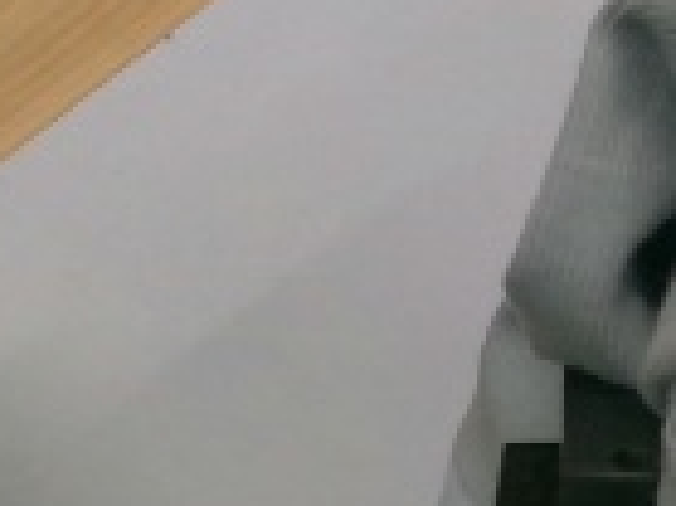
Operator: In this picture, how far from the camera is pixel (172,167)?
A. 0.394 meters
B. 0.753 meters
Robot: A
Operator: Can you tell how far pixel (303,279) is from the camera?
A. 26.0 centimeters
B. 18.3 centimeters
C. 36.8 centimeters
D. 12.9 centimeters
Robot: C
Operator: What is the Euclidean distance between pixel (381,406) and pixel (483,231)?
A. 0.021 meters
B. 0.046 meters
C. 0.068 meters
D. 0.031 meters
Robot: C
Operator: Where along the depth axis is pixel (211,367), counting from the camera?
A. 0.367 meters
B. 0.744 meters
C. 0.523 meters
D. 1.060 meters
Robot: A
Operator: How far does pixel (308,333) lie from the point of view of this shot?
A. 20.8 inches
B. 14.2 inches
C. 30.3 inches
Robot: B
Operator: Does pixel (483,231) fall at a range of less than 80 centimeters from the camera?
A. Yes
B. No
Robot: A
